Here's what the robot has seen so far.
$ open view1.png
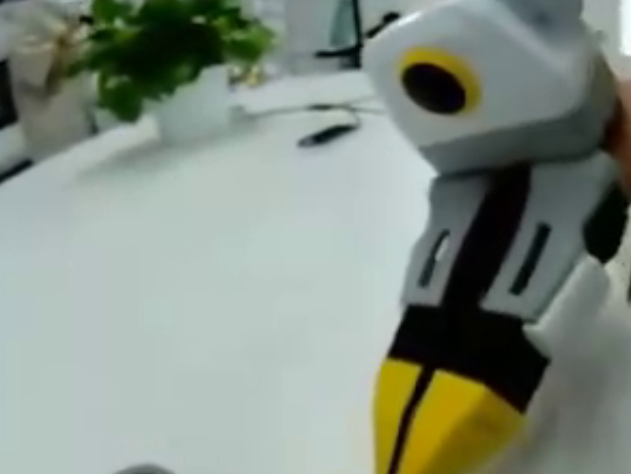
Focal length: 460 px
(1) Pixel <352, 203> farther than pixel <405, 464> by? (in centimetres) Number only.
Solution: 27.8
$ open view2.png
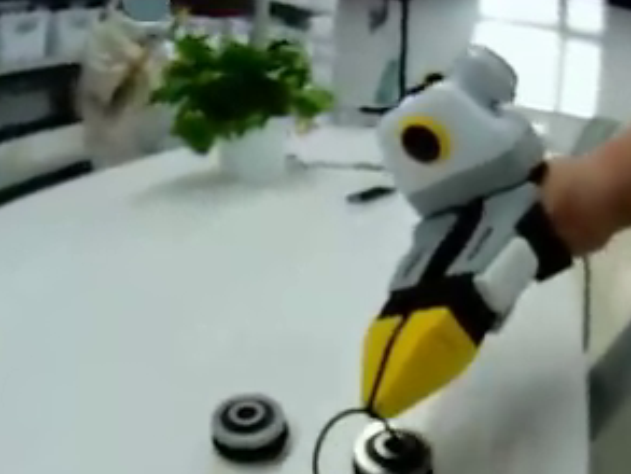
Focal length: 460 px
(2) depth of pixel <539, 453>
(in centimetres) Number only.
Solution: 22.1
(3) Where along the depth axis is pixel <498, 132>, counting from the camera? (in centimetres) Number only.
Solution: 21.2
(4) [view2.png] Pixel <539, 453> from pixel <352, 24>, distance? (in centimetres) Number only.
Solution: 572.2
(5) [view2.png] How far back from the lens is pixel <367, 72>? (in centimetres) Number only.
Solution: 525.6
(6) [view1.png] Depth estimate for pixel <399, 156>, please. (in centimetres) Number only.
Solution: 53.3
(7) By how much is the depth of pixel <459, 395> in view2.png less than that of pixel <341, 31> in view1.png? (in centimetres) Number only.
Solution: 169.2
